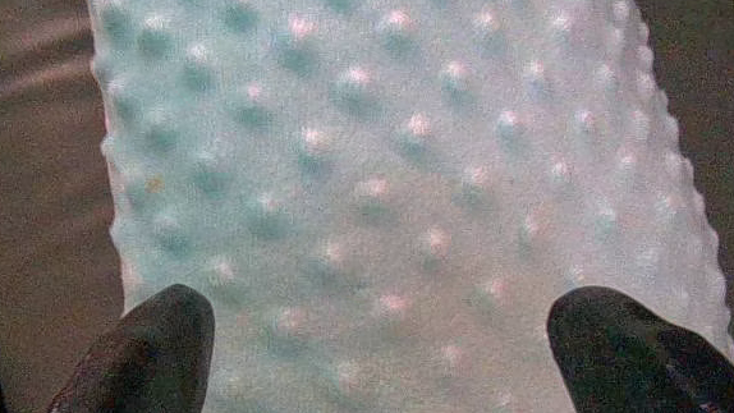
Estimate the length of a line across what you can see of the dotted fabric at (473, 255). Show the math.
True span ~ 18.4 cm
Opposite edges: (125, 296), (708, 228)
Span in pixels = sqrt((708 - 125)**2 + (296 - 228)**2) = 587 px
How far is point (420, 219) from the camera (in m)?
0.128
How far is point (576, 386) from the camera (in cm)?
9.5
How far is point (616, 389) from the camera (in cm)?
8.1
